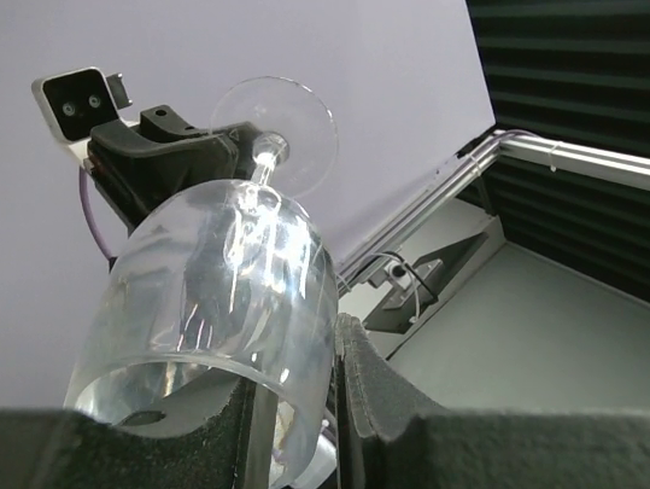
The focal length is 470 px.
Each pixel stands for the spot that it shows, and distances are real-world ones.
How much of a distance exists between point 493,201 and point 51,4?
3.001 m

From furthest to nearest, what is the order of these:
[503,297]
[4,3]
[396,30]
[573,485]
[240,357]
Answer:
[503,297] → [396,30] → [4,3] → [240,357] → [573,485]

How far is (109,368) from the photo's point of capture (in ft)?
0.345

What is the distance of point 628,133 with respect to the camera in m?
2.010

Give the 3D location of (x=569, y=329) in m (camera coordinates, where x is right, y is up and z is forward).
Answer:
(1.398, -0.483, 2.653)

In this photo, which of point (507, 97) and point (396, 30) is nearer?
point (396, 30)

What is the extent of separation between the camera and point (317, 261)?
147 millimetres

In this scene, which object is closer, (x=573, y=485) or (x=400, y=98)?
(x=573, y=485)

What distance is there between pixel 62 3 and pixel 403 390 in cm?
58.5

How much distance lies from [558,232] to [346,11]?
2571 millimetres

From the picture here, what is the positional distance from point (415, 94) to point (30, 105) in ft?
1.744

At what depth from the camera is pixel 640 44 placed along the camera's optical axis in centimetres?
173.3

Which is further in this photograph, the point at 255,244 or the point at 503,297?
the point at 503,297

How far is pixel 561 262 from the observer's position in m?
2.981

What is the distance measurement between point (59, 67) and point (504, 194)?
9.438 feet

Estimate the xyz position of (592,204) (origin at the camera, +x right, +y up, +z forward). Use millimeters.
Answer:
(1392, 206, 2442)

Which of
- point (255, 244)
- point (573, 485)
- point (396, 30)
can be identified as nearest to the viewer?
point (573, 485)

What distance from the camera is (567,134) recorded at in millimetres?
2295

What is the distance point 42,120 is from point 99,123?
0.917 ft

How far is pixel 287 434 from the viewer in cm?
11.8

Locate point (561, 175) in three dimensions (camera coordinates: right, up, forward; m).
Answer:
(1.258, 0.364, 2.512)

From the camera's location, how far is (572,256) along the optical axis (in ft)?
9.370

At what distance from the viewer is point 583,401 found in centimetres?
234.9
